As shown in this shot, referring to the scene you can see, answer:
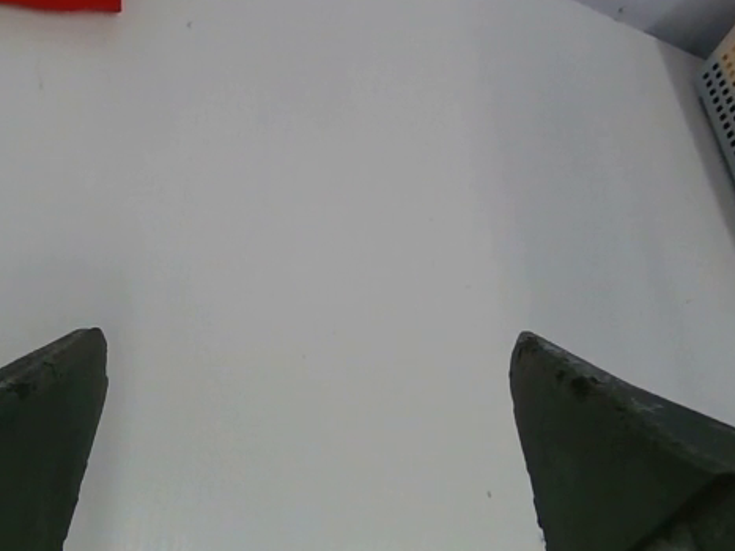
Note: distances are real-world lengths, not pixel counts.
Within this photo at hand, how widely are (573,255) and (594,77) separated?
0.714ft

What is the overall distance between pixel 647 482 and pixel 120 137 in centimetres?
36.3

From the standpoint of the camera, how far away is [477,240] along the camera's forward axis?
496 mm

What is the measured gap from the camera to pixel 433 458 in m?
0.406

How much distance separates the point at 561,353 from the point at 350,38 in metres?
0.437

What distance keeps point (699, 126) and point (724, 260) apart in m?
0.158

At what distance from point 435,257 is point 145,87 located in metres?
0.220

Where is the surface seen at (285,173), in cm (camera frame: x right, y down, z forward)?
(-5.4, -6.6, 43.5)

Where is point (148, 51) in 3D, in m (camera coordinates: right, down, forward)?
(-0.140, -0.144, 0.420)

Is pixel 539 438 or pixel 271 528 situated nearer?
pixel 539 438

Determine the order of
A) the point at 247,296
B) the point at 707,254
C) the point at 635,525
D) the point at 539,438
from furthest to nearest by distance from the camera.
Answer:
the point at 707,254, the point at 247,296, the point at 539,438, the point at 635,525

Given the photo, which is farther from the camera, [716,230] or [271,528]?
[716,230]

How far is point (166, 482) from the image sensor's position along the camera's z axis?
1.069 ft

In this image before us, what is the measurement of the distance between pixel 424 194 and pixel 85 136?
0.232m

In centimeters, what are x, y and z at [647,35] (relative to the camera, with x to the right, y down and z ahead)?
(29.9, -25.8, 74.3)

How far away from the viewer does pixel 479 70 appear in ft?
1.897

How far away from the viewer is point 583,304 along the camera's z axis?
0.524 m

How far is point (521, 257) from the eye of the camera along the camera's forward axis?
0.511 meters

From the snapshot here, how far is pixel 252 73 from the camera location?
454 mm

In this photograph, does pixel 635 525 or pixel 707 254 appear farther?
pixel 707 254

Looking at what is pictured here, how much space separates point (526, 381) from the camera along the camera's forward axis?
141 mm

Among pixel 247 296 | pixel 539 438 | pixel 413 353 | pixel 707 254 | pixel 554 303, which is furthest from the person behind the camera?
pixel 707 254

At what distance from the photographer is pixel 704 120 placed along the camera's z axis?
72.8 centimetres
